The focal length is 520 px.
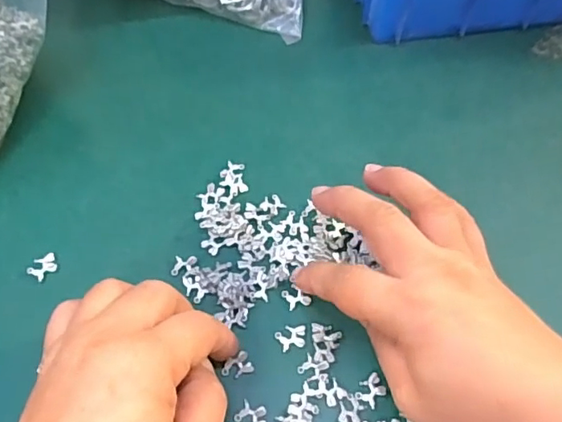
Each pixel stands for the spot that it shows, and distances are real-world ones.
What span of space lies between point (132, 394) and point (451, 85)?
0.286m

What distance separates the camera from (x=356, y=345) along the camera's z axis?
0.274 metres

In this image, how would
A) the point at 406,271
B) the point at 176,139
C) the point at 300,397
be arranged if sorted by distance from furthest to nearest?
the point at 176,139
the point at 300,397
the point at 406,271

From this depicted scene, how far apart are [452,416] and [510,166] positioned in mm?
179

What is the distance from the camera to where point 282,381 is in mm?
265

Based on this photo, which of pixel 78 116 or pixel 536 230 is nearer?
pixel 536 230

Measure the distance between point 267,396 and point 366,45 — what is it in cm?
25.0

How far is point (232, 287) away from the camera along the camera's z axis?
0.924 ft

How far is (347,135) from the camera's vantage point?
13.47 inches

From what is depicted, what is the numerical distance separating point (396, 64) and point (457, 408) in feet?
0.797

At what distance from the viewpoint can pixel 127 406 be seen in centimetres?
18.5

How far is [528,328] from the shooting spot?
0.220 metres

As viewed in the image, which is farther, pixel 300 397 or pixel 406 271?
pixel 300 397

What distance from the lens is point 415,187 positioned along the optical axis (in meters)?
0.250

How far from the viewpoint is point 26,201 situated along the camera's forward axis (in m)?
0.313

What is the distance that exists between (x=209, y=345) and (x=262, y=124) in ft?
0.549

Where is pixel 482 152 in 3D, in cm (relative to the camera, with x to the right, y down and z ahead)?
(12.7, -3.7, 33.5)

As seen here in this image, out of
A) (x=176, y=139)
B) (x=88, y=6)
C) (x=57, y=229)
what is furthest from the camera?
(x=88, y=6)

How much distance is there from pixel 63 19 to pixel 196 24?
3.82 inches

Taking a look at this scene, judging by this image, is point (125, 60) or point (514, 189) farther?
point (125, 60)

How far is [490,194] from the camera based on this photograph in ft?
1.055

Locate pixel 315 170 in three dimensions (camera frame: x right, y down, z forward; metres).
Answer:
(0.021, -0.026, 0.327)

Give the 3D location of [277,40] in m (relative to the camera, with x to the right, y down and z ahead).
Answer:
(-0.003, -0.123, 0.378)
